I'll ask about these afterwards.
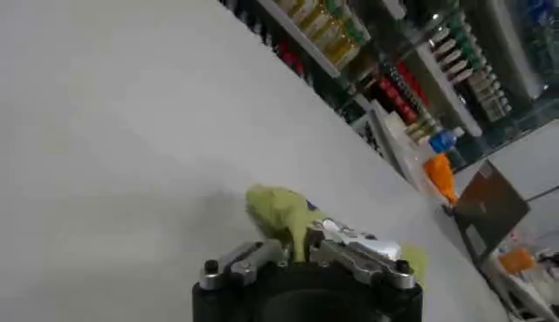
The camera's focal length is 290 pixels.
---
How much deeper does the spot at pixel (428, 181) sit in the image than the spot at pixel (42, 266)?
1.062 metres

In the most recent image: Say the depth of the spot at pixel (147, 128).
0.218 metres

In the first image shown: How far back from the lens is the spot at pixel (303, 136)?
0.437 metres

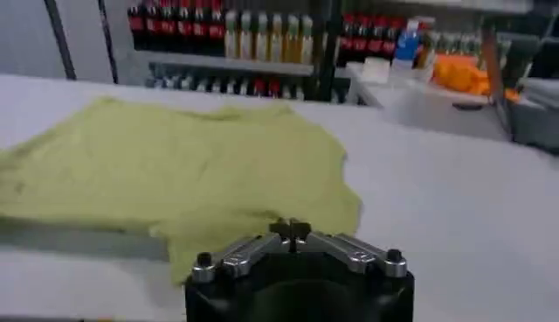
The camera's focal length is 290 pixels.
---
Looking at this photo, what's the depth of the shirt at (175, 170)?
0.426 metres

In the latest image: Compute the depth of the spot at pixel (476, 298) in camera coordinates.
0.288 metres

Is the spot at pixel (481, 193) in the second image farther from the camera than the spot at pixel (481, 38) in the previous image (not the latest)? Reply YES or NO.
NO

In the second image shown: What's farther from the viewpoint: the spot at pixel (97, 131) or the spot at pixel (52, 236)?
the spot at pixel (97, 131)

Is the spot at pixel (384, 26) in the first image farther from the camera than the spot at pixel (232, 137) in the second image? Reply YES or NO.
YES

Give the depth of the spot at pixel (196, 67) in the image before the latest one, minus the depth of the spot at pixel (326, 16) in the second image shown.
-0.893 metres

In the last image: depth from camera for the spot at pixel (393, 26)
1.359 metres

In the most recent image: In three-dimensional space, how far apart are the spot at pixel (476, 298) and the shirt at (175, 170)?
0.401 metres

